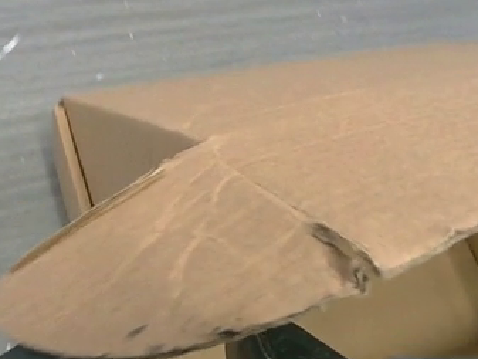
The box at (359,196) closer than 10cm to the fingertips? Reply YES or NO.
Answer: YES.
